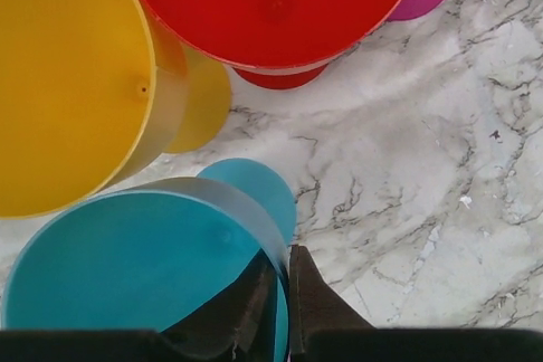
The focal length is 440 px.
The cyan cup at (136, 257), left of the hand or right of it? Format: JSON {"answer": "left"}
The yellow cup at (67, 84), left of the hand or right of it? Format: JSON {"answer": "left"}
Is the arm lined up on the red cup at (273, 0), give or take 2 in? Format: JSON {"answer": true}
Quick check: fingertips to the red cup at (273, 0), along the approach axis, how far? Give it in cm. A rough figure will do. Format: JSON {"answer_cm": 13}
